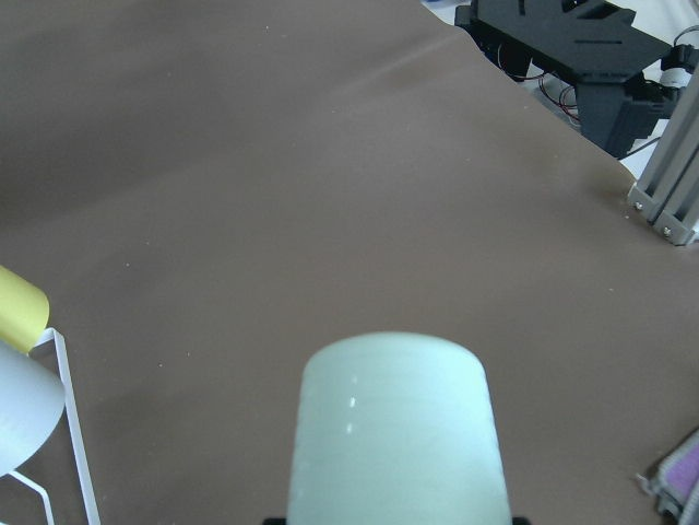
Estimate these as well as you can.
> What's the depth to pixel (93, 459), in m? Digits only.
0.378
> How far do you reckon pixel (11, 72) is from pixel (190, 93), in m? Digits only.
0.292
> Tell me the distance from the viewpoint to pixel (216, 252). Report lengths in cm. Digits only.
48.8
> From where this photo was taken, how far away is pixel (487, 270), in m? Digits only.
0.448
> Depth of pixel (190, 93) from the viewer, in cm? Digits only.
64.9
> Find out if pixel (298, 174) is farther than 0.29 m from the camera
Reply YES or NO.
YES
